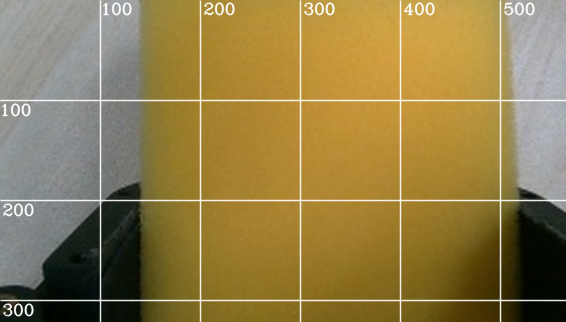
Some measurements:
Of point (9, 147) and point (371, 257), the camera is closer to point (371, 257).
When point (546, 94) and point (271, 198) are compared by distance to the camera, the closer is point (271, 198).
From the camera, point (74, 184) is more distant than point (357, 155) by 0.035 meters.
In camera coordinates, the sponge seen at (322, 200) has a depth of 0.071 meters.
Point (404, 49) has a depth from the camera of 0.072 meters.
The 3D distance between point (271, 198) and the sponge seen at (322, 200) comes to 0.008 meters.
